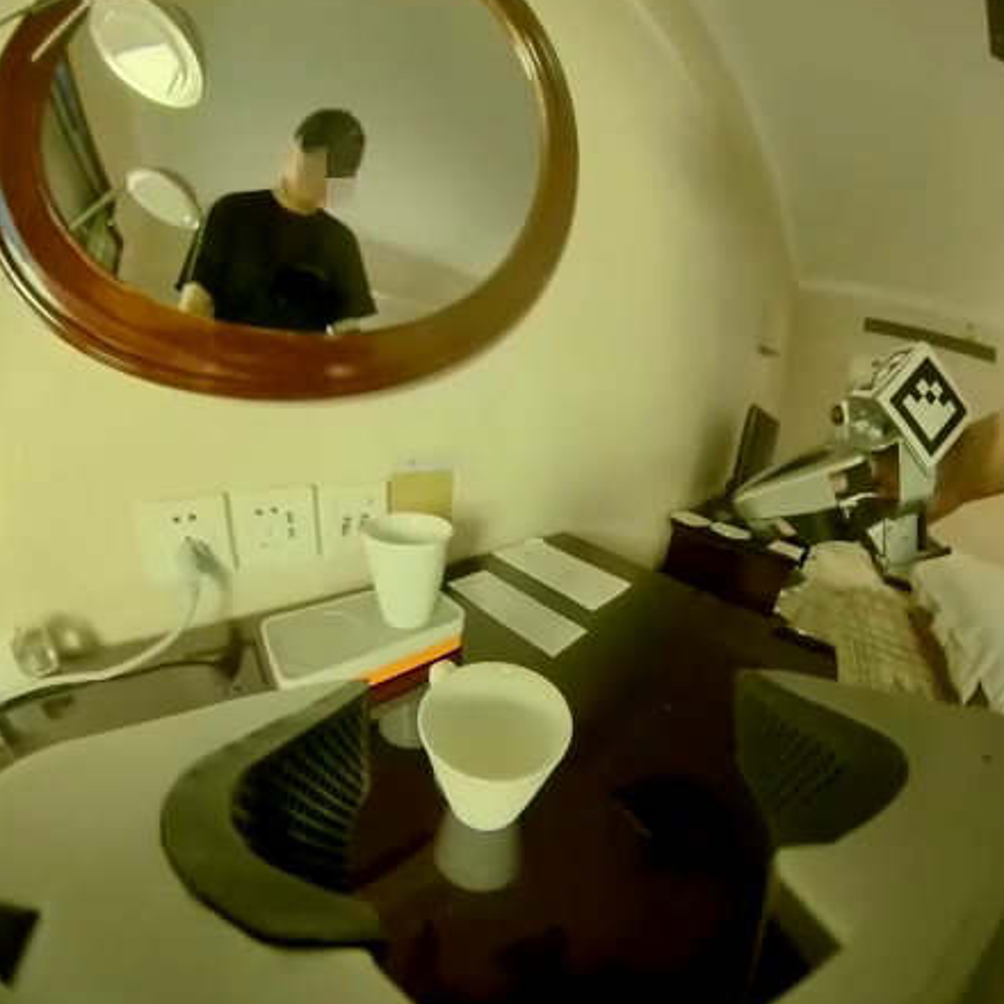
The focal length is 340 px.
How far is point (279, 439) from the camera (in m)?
0.309
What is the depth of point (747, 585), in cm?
110.0
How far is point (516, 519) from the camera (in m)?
0.632
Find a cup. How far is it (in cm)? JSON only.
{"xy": [395, 564], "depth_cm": 27.5}
